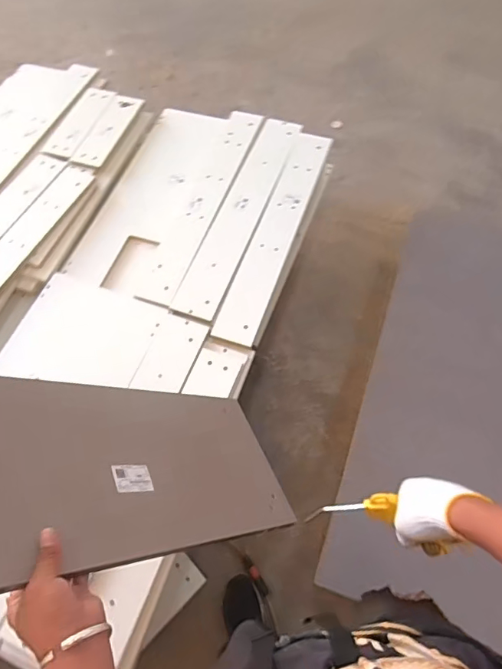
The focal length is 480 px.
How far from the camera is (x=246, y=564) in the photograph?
4.213 ft

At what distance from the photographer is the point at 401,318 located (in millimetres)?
1458

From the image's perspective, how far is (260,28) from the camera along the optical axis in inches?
79.08

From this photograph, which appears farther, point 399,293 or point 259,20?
point 259,20

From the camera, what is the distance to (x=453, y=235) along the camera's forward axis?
1.59m

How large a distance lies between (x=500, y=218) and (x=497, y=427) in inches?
36.90

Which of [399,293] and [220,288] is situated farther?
[399,293]

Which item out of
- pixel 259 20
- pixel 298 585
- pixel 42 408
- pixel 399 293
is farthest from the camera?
pixel 259 20

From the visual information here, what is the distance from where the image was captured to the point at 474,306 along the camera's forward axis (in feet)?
4.23

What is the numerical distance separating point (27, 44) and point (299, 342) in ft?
6.53

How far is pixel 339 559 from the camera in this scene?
3.862 feet

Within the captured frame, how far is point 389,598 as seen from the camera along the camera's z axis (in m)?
1.15

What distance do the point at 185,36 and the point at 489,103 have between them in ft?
4.30

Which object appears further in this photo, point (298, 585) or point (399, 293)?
point (399, 293)

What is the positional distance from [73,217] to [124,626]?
1.10m

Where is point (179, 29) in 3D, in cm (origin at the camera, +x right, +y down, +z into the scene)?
(-31.5, -134.9, 208.2)

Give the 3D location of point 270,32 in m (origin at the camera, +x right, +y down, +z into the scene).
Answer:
(0.081, -1.278, 2.001)

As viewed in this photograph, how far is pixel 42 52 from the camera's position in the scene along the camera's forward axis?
2.24m

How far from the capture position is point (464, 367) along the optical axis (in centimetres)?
133.8

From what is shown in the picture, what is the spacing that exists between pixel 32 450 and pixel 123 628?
23.76 inches

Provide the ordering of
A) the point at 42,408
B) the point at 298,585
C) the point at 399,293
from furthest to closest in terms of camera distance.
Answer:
the point at 399,293, the point at 298,585, the point at 42,408

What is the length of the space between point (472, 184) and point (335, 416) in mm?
1107

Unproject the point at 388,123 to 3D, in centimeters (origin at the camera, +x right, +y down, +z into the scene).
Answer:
(57.6, -88.5, 200.4)
